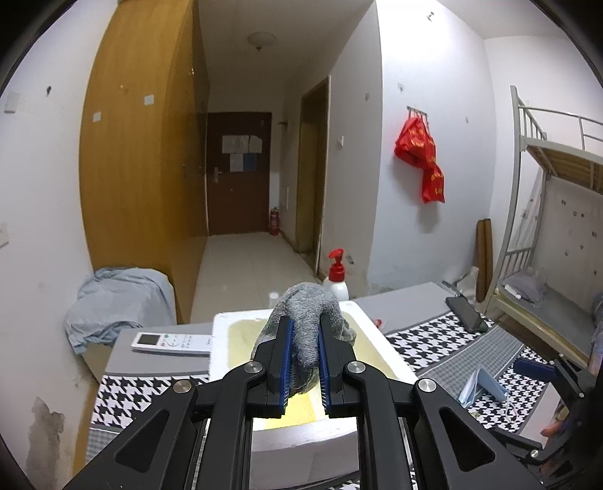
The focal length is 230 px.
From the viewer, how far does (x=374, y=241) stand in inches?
57.95

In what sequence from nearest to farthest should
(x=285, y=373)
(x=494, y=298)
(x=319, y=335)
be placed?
1. (x=285, y=373)
2. (x=319, y=335)
3. (x=494, y=298)

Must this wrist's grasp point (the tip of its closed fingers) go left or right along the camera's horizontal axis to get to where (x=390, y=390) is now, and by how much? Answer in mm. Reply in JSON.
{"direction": "right", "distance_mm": 29}

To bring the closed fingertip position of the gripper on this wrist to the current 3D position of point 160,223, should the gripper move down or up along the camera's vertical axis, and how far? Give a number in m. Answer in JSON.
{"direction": "up", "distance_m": 0.255}

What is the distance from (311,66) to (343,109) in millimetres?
1148

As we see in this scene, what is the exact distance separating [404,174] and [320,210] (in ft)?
3.641

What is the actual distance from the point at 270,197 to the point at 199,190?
1309 millimetres

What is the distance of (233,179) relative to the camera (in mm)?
3452

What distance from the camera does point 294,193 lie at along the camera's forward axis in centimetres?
290.7

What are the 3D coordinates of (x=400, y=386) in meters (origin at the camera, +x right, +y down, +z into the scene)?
(0.035, 0.045, 0.071)

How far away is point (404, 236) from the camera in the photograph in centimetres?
154.3

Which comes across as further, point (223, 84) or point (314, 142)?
point (223, 84)

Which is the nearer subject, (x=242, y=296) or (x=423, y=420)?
(x=423, y=420)

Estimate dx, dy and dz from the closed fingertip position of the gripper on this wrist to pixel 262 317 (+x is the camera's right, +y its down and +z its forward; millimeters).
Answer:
(-47, 30, 133)

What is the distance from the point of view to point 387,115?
1169 millimetres

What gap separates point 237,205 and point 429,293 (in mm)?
3496

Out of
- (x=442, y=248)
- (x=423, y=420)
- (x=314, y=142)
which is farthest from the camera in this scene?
(x=314, y=142)

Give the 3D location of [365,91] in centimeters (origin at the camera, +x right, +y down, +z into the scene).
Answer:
(43.4, -119.7, 126.0)

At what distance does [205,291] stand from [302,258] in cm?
129.3

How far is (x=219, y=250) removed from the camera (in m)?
3.067

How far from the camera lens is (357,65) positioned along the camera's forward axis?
124.5 cm

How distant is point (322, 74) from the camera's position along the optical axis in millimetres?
1787

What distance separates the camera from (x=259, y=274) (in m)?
2.458

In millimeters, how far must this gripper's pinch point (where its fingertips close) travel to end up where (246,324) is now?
150

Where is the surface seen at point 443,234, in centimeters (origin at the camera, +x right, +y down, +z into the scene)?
(116.3, -23.2, 167.6)

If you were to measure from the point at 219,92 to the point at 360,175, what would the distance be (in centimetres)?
301.9

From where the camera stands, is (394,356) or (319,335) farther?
(394,356)
